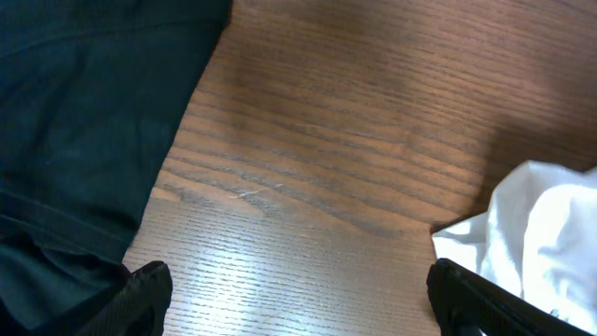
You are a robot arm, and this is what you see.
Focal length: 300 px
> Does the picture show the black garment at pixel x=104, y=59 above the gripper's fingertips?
yes
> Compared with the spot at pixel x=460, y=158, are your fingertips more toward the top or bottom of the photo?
bottom
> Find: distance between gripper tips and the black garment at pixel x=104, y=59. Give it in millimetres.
~195 mm
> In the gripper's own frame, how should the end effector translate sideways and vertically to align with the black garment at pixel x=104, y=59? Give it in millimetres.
left by 128 mm, up by 50 mm
